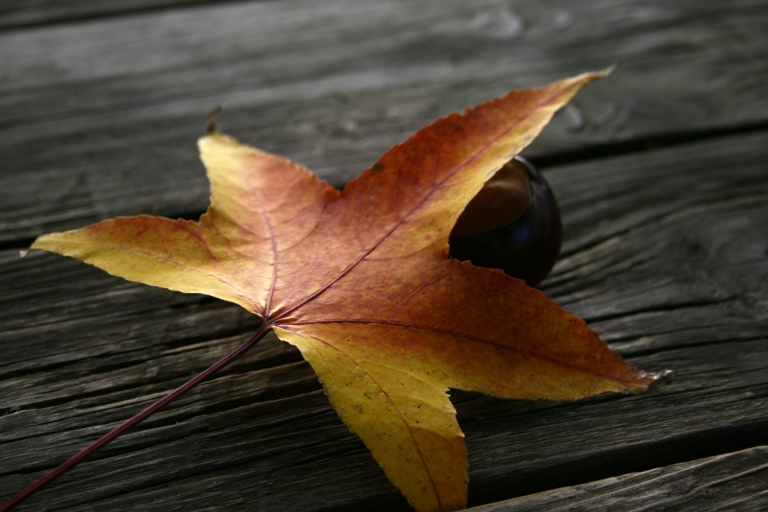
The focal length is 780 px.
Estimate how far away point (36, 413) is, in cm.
16.8
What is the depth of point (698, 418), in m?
0.169
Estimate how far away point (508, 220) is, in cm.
17.1
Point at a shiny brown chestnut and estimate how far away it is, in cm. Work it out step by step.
Pixel: (511, 224)
Edge pixels: (498, 267), (528, 163)
Apparent size = √((528 - 498)² + (267 - 163)²) = 108 px
True size ≈ 2.4 cm
Depth = focal length × true size / apparent size = 780 × 2.4 / 108 = 17.3 cm
